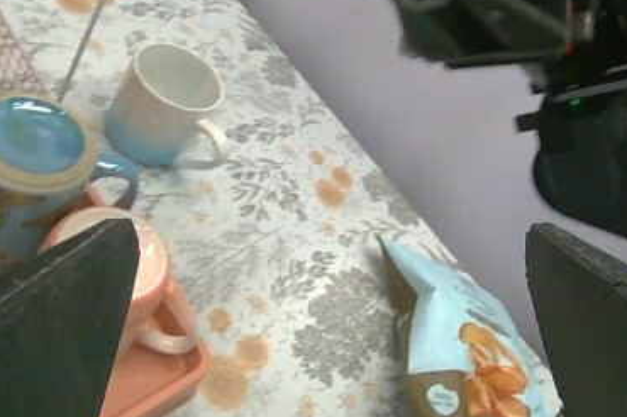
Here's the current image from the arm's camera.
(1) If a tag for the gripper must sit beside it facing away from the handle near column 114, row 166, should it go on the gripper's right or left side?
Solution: Right.
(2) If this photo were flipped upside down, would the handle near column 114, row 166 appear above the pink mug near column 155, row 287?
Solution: No.
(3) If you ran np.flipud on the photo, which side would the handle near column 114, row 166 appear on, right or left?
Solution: Left.
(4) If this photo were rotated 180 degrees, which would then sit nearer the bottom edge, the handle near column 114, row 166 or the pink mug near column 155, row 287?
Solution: The handle.
